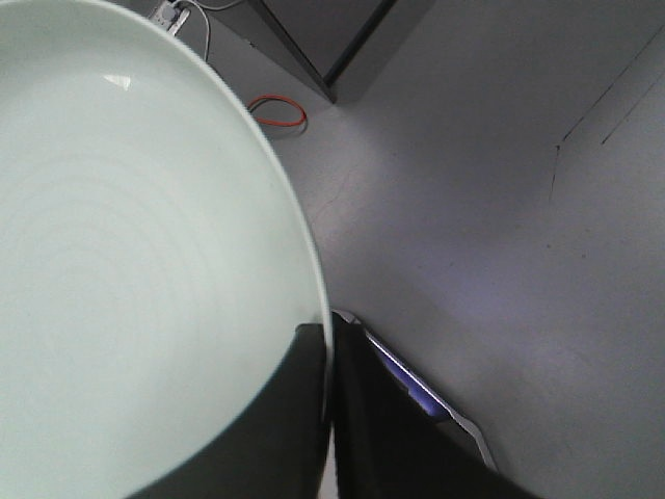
[request] Would you say the spot at (351, 29) is behind the spot at (165, 396), depth-wise, from the camera's view?
[reply] yes
[request] closer to camera: the spot at (99, 372) or the spot at (357, 185)?
[reply] the spot at (99, 372)
[request] What's the camera's distance to the spot at (182, 150)? Round it.
[reply] 15 cm
[request] Compare the spot at (486, 243) with the spot at (85, 304): which one is closer to the camera?
[reply] the spot at (85, 304)
[request] how far between the spot at (486, 243) and the spot at (165, 396)
Round it.
[reply] 97 cm
